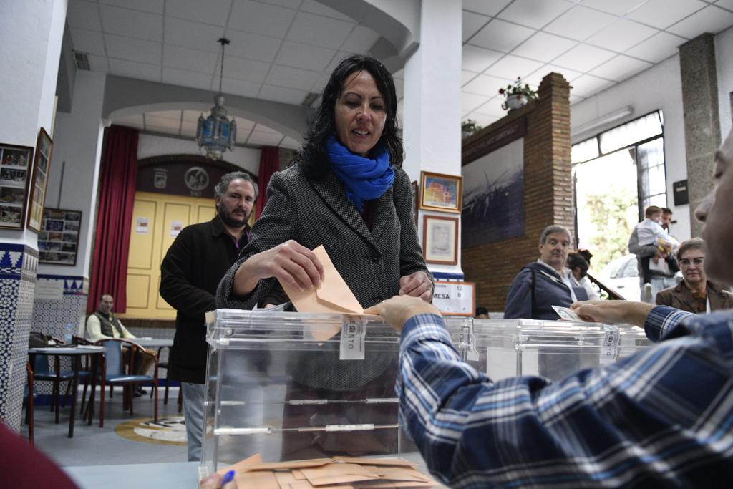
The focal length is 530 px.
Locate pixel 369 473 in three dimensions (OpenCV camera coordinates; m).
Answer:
(0.00, 0.35, 0.82)

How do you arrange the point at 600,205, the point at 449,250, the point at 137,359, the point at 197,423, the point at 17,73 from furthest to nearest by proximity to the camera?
the point at 600,205 → the point at 137,359 → the point at 449,250 → the point at 17,73 → the point at 197,423

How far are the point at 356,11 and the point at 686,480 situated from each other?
497 cm

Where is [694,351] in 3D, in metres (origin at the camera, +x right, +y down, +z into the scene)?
(0.25, 0.08, 0.40)

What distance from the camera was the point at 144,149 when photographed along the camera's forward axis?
941cm

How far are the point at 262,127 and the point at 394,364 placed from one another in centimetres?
856

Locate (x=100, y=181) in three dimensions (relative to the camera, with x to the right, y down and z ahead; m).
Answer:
(-4.45, -1.05, 8.83)

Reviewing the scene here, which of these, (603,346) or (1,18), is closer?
(603,346)

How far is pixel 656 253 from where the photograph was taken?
6.34 m

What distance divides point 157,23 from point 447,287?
14.3ft

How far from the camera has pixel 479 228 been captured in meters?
8.91

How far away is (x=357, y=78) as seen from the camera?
122cm

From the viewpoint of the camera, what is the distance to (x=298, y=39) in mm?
6172

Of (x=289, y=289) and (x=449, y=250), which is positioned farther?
(x=449, y=250)

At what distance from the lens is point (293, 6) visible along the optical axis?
5539 mm

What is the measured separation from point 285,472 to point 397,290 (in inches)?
20.4

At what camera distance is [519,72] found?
7.54m

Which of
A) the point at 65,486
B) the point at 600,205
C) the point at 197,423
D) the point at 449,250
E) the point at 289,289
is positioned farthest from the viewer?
the point at 600,205

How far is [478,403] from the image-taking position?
1.56 ft

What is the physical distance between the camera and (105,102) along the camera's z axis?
7.07 meters

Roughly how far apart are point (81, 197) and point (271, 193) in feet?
20.7

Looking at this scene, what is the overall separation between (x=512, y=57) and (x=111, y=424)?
638 cm

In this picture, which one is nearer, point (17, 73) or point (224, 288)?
point (224, 288)
